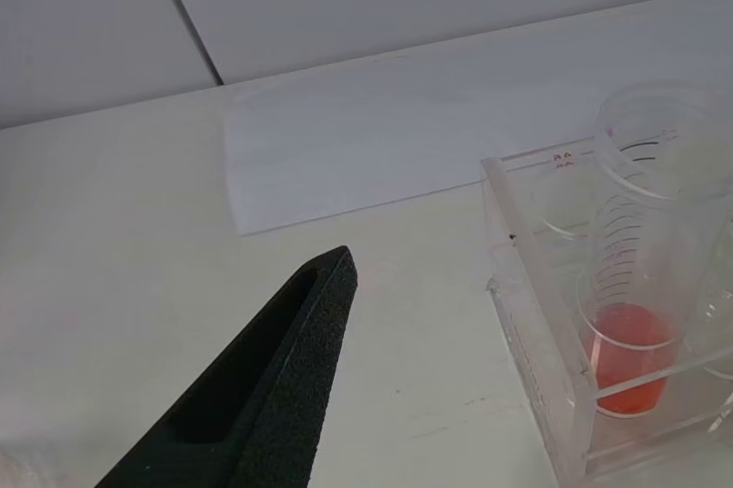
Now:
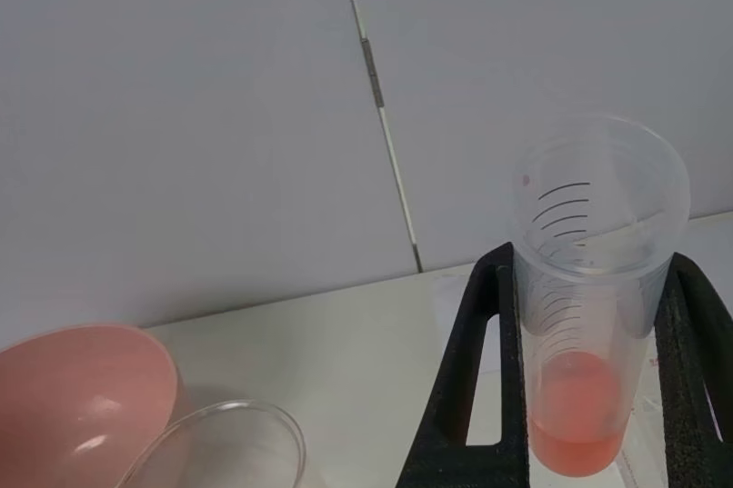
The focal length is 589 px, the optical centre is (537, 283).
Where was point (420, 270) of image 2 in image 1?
[218, 82]
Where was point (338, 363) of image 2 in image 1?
[61, 220]
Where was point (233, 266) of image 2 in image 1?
out of view
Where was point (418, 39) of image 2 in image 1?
out of view
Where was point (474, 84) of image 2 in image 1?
out of view
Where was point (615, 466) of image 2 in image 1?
[509, 355]
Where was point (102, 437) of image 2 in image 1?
out of view
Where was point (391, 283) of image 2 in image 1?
[167, 101]
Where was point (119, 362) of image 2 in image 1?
out of view
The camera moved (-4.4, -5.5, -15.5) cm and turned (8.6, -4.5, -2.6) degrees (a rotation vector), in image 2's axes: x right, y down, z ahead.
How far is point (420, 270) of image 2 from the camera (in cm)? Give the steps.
Same point in image 1: (218, 82)
Lens distortion: small
With the camera's turn undone = (218, 82) rotated by (-8.6, 4.5, 2.6) degrees = (293, 170)
Shift in x = 293 - 420 = -127 px
Pixels from centre = 293 - 537 = -244 px
Depth = (focal length × move right - pixels from centre × move ahead) / shift = (589 × (-4.4) - (-244) × (-15.5)) / (-127) = (-2591.6 - 3782) / (-127) = -6373.6 / (-127) = 50.2 cm
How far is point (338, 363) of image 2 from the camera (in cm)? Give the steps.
Same point in image 1: (61, 220)
Lens distortion: small
With the camera's turn undone = (61, 220) rotated by (-8.6, 4.5, 2.6) degrees = (137, 291)
Shift in x = 137 - 338 = -201 px
Pixels from centre = 137 - 537 = -400 px
Depth = (focal length × move right - pixels from centre × move ahead) / shift = (589 × (-4.4) - (-400) × (-15.5)) / (-201) = (-2591.6 - 6200) / (-201) = -8791.6 / (-201) = 43.7 cm
